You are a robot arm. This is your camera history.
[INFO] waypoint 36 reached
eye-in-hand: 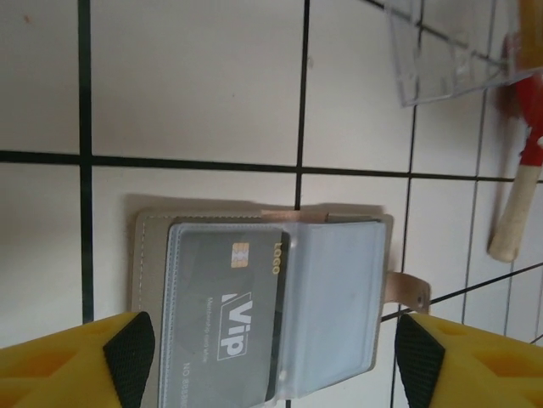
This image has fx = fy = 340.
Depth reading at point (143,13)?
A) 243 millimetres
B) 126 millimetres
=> B)
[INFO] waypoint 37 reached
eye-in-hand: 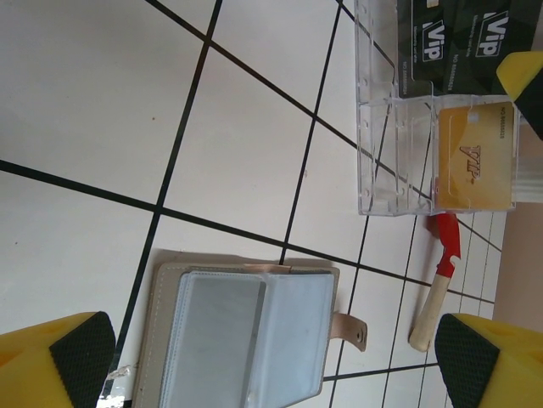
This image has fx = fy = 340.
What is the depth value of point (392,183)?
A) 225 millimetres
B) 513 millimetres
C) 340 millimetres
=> C)
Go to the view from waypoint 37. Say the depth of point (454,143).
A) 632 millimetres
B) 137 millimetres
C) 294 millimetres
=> C)
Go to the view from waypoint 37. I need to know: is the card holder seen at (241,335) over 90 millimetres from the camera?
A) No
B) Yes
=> B)
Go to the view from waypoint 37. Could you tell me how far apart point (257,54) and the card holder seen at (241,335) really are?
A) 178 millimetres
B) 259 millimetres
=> A)
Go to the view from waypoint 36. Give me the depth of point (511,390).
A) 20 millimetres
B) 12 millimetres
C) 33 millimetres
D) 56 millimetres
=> D)
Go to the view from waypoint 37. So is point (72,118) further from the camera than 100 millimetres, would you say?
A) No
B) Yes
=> B)
